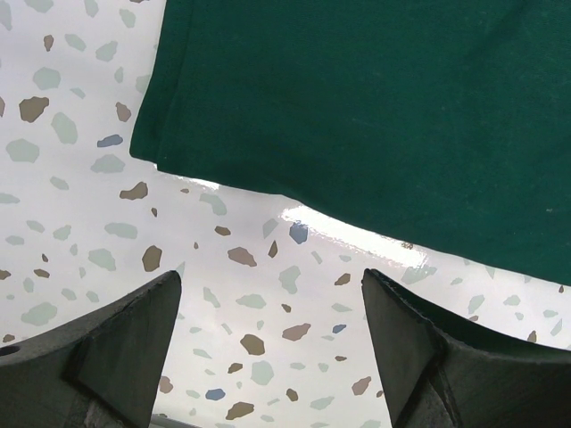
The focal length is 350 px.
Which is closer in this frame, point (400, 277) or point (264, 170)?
point (264, 170)

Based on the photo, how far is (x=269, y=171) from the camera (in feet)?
0.71

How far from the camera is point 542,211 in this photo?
0.752 feet

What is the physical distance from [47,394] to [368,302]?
10.5cm

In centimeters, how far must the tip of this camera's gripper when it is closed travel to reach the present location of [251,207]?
8.6

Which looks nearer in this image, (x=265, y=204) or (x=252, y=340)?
(x=265, y=204)

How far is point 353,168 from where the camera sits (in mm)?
217

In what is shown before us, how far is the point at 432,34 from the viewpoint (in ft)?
0.64

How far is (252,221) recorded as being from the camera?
0.23 meters

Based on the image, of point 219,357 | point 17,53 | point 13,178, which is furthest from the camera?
point 219,357

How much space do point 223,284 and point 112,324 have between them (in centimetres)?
15.7

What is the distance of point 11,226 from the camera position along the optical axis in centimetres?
22.7

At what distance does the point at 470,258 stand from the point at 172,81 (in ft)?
0.73

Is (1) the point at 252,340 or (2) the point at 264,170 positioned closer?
(2) the point at 264,170

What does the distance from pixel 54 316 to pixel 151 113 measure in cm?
16.8

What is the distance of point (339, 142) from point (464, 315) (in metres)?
0.16

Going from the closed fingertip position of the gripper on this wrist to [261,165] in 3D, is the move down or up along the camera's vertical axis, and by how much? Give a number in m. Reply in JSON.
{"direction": "up", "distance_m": 0.056}

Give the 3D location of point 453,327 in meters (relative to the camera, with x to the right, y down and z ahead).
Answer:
(0.039, 0.027, 0.084)

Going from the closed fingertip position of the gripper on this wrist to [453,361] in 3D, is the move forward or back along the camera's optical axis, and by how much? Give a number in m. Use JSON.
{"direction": "back", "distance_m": 0.078}

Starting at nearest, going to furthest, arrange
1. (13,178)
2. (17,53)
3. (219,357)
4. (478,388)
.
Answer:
(478,388), (17,53), (13,178), (219,357)

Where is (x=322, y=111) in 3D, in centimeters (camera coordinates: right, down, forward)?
(1.9, -6.2, 20.6)

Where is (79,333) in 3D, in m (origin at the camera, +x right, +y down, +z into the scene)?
(-0.050, 0.028, 0.081)

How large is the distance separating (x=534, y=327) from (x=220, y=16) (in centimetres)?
30.6

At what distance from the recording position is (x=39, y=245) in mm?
232

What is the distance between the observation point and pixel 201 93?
7.93 inches

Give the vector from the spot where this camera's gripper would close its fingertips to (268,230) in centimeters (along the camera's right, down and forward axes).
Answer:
(-0.7, -1.5, 8.4)

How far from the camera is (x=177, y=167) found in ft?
0.71
